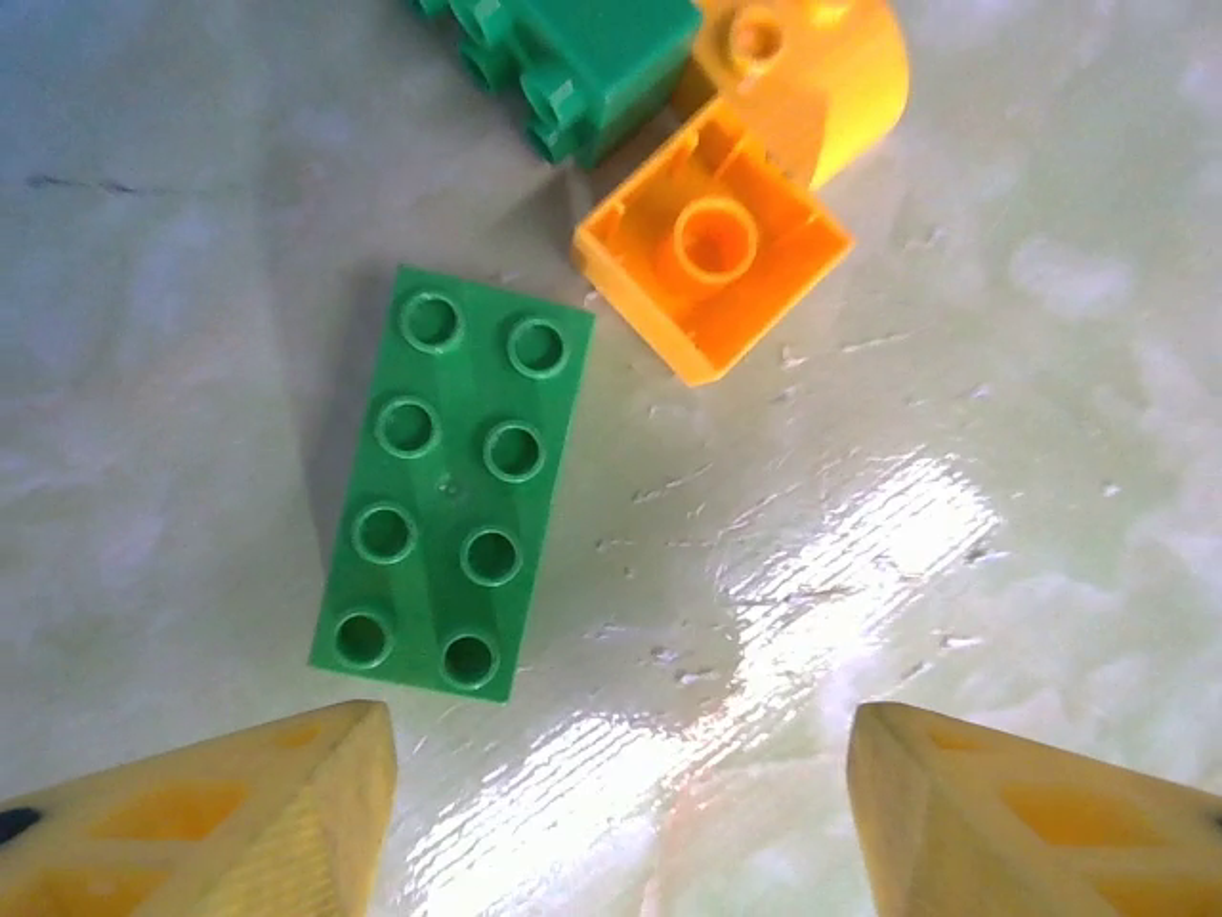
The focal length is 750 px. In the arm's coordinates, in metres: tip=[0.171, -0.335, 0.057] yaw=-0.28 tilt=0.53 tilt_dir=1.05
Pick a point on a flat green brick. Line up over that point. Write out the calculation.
Flat green brick: at (449, 501)
Going straight down, the gripper lands at: (588, 620)
Error right in the image ≈ -0.023 m
Error up in the image ≈ 0.023 m
Image right, in the arm's axes = (cos(yaw), sin(yaw)) = (cos(-0.28), sin(-0.28)) = (0.961, -0.276)
Image up, in the arm's axes = (-sin(yaw), cos(yaw)) = (0.276, 0.961)
Move = error right × image right + error up × image up = -0.023 × (0.961, -0.276) + 0.023 × (0.276, 0.961) = (-0.016, 0.028) m
Goal = tip + move = (0.171, -0.335) + (-0.016, 0.028) = (0.155, -0.307) m
Distance to move = √((-0.016)² + 0.028²) = 0.032 m
Lined up before moving (within 0.02 m)? 0.032 ≥ 0.02, so no
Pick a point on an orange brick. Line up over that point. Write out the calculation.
Orange brick: at (715, 256)
Going straight down, the gripper lands at: (588, 620)
Error right in the image ≈ 0.018 m
Error up in the image ≈ 0.063 m
Image right, in the arm's axes = (cos(yaw), sin(yaw)) = (cos(-0.28), sin(-0.28)) = (0.961, -0.276)
Image up, in the arm's axes = (-sin(yaw), cos(yaw)) = (0.276, 0.961)
Move = error right × image right + error up × image up = 0.018 × (0.961, -0.276) + 0.063 × (0.276, 0.961) = (0.035, 0.056) m
Goal = tip + move = (0.171, -0.335) + (0.035, 0.056) = (0.206, -0.279) m
Distance to move = √(0.035² + 0.056²) = 0.066 m
Lined up before moving (within 0.02 m)? 0.066 ≥ 0.02, so no
